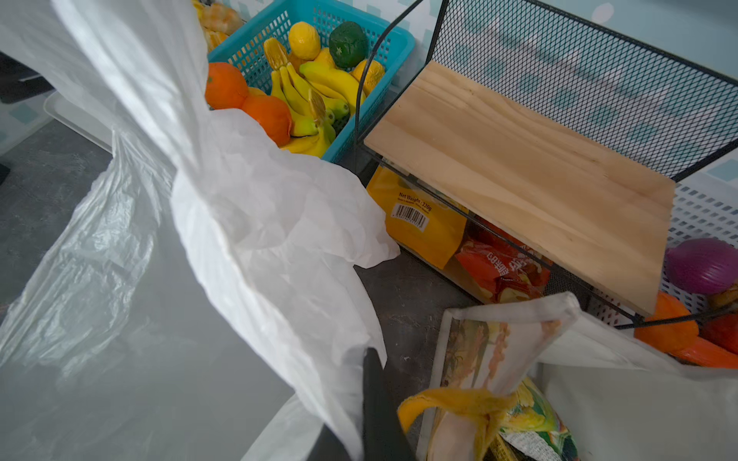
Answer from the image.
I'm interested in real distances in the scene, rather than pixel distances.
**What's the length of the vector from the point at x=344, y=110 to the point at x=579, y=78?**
14in

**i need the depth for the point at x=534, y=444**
9in

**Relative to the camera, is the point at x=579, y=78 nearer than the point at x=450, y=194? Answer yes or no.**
no

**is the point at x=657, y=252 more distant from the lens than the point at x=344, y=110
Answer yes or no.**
no

